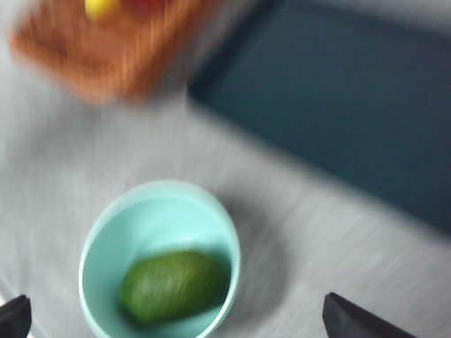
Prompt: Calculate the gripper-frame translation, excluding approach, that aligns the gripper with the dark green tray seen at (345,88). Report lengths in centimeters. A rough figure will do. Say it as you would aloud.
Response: Fourteen centimetres to the right / five centimetres up.

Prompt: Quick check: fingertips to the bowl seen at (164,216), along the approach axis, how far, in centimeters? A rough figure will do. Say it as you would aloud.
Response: Eighteen centimetres.

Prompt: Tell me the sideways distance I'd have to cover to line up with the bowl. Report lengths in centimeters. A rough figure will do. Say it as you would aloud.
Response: One centimetre to the left.

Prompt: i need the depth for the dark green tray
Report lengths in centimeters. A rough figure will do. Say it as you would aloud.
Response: Thirty-three centimetres.

